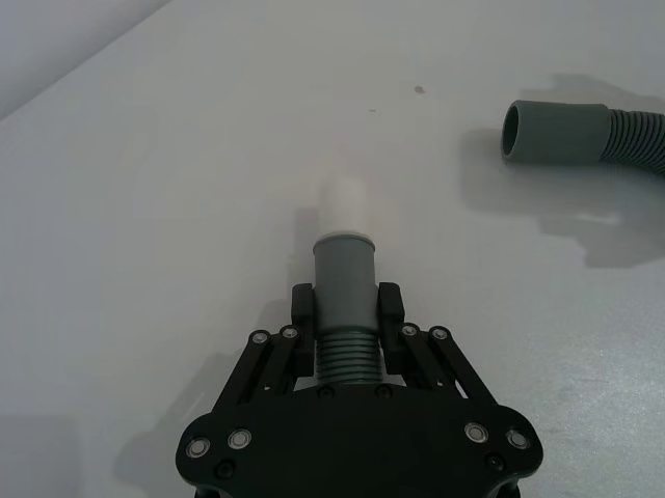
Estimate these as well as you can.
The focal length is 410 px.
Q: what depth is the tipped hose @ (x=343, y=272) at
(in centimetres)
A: 17
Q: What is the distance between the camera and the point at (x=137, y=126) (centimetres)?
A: 23
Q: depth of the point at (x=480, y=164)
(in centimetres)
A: 22
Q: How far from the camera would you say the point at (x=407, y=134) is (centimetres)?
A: 23
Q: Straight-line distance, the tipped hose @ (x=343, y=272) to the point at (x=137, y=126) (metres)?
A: 0.16
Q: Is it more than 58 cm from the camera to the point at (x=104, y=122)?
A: nope
